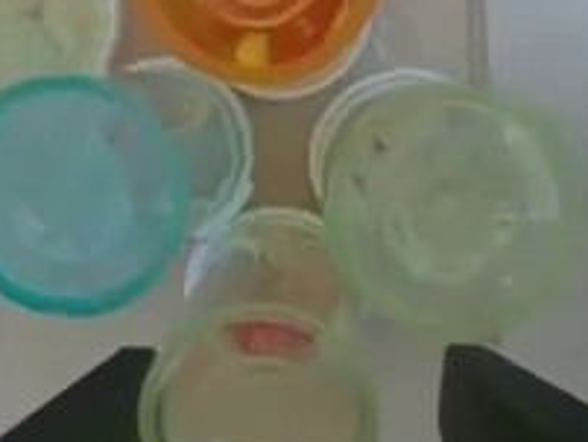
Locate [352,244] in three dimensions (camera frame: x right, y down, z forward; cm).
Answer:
(0.5, 0.2, 8.5)

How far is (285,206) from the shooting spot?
14.5 cm

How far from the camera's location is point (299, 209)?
0.14 metres

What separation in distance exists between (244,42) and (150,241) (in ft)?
0.06

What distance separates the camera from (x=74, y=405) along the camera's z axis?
3.43 inches

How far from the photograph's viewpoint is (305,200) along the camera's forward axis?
145 millimetres

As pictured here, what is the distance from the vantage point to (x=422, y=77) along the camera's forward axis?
0.14m

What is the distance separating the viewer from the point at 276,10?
0.08m

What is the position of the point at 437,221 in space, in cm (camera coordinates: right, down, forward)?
(1.2, 0.0, 8.4)

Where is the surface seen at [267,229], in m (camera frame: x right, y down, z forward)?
(-0.004, 0.001, 0.142)

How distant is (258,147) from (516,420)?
0.07 metres

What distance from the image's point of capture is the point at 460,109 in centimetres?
8.3

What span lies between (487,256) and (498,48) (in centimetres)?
6.5

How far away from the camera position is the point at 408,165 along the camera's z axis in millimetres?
83

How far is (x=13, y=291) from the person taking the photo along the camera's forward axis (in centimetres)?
8.5

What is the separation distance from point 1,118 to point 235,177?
0.203 feet

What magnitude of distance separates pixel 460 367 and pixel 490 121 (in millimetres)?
32

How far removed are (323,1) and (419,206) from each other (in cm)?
1.9
